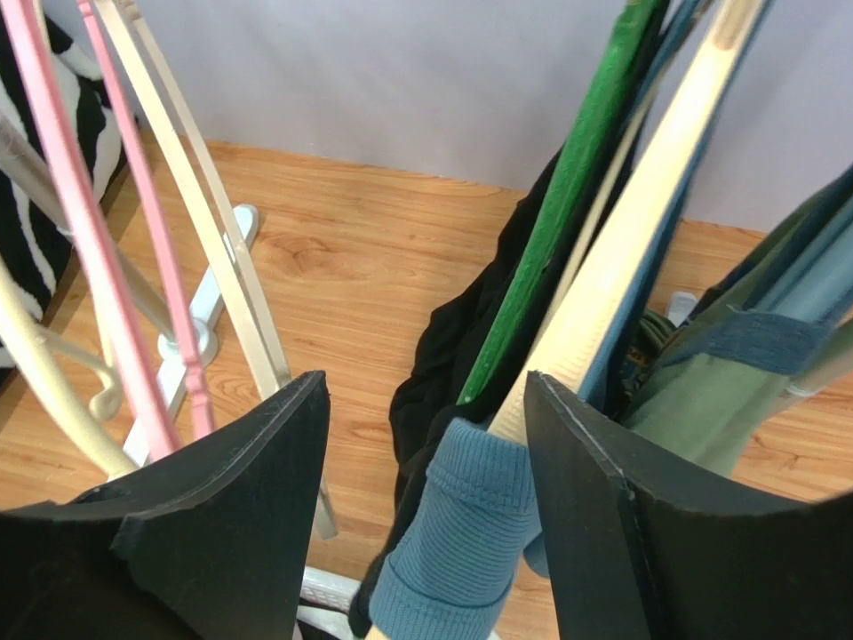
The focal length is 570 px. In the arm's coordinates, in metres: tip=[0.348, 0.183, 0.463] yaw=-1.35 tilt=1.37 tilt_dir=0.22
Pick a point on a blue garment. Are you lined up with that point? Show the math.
Blue garment: pixel (480, 554)
Where the gripper would land, going straight down: (444, 557)
Gap right in the image ≈ 0.014 m
Gap up in the image ≈ -0.038 m
Image right, in the arm's axes = (cos(yaw), sin(yaw)) = (cos(-1.35), sin(-1.35)) = (0.219, -0.976)
Image up, in the arm's axes = (-sin(yaw), cos(yaw)) = (0.976, 0.219)
Move = gap right * image right + gap up * image up = 0.014 * (0.219, -0.976) + (-0.038) * (0.976, 0.219) = (-0.034, -0.022) m
Target = tip + move = (0.348, 0.183) + (-0.034, -0.022) = (0.314, 0.161) m
Distance to move = sqrt((-0.034)^2 + (-0.022)^2) = 0.040 m
Lined up (within 0.02 m)? 0.040 >= 0.02, so no
